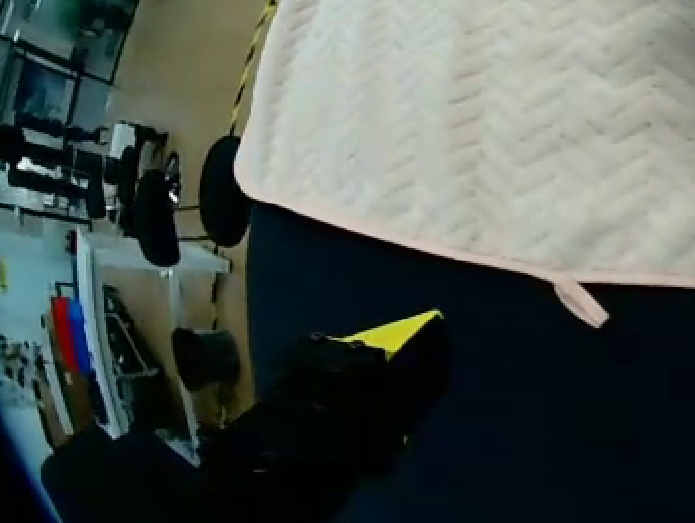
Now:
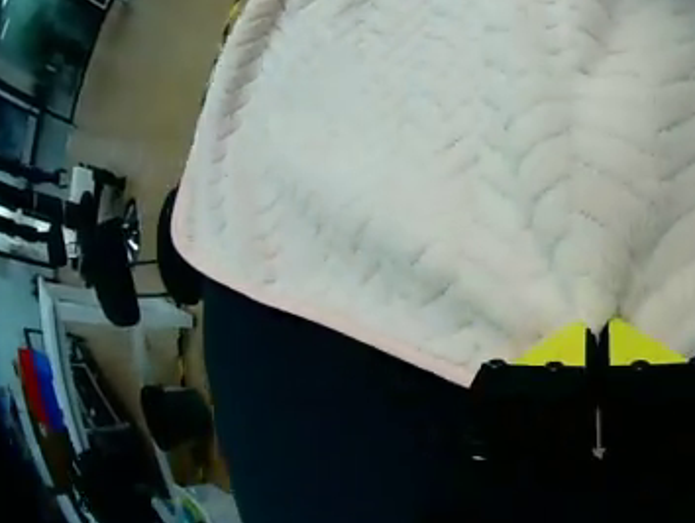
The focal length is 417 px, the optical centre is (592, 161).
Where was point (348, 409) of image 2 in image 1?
[368, 302]
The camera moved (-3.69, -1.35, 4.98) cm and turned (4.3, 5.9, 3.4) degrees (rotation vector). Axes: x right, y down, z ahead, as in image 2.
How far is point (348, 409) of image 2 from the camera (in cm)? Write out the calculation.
In image 1: (368, 302)
Lens distortion: too large to triangulate
Depth ≈ 17.2 cm
